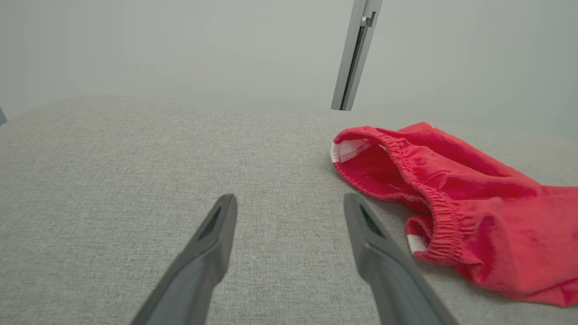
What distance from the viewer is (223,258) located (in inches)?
3.28

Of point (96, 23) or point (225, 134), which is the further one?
point (96, 23)

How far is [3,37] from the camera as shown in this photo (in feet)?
2.10

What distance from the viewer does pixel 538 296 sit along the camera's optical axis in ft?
0.61

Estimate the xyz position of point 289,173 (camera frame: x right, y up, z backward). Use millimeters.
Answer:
(0, -11, -276)

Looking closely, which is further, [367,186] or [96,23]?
[96,23]

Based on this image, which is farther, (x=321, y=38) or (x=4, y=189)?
(x=321, y=38)

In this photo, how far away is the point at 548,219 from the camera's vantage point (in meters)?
0.21

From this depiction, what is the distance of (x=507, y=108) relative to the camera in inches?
33.21

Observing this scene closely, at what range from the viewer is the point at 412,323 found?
5.6cm

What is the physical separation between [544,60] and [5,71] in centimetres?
149.8

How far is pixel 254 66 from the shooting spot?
73.0 cm

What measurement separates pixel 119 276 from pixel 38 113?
0.33 m

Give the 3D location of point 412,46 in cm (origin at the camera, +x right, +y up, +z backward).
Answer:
(33.2, 31.4, -72.4)

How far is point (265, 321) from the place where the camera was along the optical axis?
0.524 ft

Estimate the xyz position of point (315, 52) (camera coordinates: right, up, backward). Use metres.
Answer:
(0.069, 0.291, -0.720)

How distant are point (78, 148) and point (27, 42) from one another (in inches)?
25.10

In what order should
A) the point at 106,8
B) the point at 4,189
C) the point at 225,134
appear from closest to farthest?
the point at 4,189 < the point at 225,134 < the point at 106,8

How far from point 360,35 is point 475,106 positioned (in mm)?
446

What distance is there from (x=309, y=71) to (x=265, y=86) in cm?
12.8

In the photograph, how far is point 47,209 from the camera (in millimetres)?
208

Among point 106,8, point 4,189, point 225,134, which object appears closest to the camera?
point 4,189
